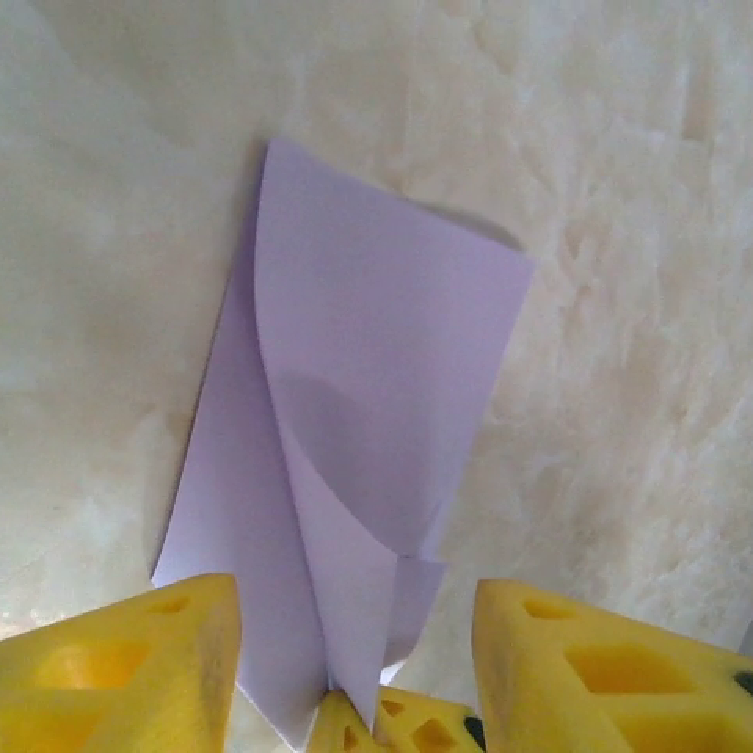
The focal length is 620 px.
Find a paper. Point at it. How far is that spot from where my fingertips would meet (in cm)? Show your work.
Where the fingertips would meet: at (357, 607), depth ≈ 9.4 cm
Paper: at (363, 408), depth ≈ 16.6 cm
Forward = object depth - fingertip depth = 16.6 - 9.4 = 7.2 cm
Right of the fingertips ≈ 0.2 cm
Down from the fingertips ≈ -2.7 cm
Total distance = sqrt(forward^2 + right^2 + down^2) = sqrt(7.2^2 + 0.2^2 + (-2.7)^2) = 7.7 cm
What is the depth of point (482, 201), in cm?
17.3
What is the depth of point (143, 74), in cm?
10.7
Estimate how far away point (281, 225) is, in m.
0.134
